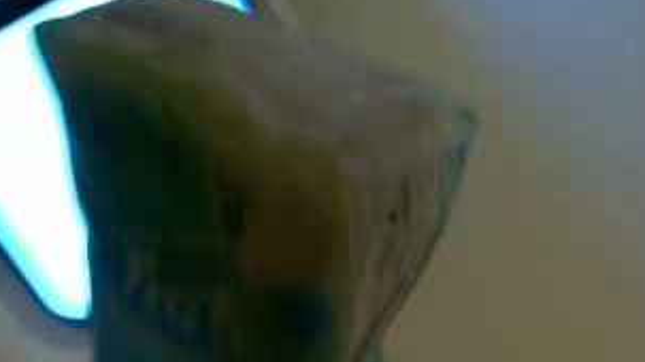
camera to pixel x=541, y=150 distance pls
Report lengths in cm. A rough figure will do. 22 cm.
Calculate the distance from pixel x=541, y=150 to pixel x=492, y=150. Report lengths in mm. 16 mm.
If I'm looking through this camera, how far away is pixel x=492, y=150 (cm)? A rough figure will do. 23 cm.
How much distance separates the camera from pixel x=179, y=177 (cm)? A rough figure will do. 9 cm.
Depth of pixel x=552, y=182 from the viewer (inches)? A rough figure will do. 9 in.
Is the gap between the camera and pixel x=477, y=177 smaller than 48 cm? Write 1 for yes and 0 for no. 1
